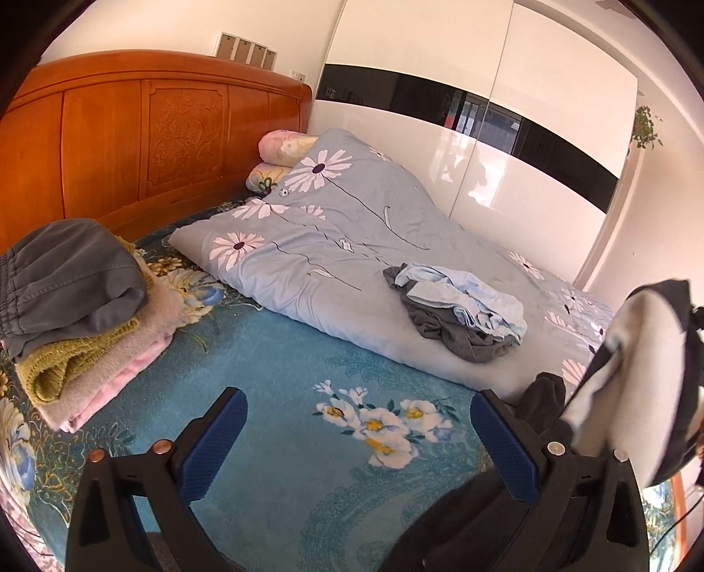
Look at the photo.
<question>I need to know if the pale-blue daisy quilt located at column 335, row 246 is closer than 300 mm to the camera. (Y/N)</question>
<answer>N</answer>
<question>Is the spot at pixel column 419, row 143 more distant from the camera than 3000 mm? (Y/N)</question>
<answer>N</answer>
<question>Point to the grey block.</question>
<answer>no grey block in view</answer>
